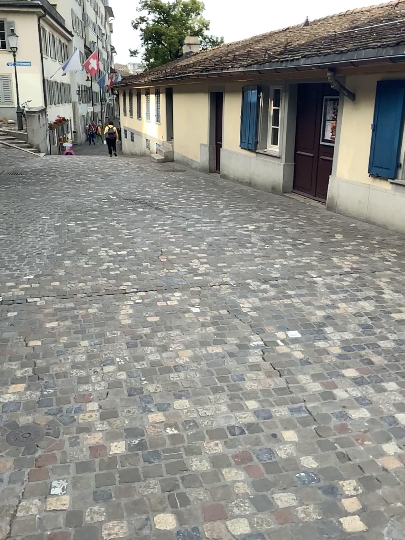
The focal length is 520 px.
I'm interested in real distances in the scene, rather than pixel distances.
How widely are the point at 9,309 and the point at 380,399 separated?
2874 mm

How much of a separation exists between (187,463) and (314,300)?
2343mm

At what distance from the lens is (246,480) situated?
2.40 meters

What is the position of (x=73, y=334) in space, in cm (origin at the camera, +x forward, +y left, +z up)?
(378, 93, -46)

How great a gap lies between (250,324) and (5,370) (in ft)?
5.81

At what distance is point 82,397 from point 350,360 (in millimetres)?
1758

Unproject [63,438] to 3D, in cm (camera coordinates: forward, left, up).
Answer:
(265, 70, -85)

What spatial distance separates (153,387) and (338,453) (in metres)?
1.13

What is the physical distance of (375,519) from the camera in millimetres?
2206

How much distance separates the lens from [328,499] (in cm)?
230

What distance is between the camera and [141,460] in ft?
8.22

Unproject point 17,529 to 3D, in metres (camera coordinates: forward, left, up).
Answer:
(2.11, 0.73, -1.03)

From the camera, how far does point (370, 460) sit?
8.38 ft

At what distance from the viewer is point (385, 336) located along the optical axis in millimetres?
3828

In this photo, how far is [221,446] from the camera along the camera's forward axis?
2.63m

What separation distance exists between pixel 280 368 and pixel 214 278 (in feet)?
5.56

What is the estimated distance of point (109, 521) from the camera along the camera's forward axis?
7.01 feet

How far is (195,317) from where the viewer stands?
409 cm
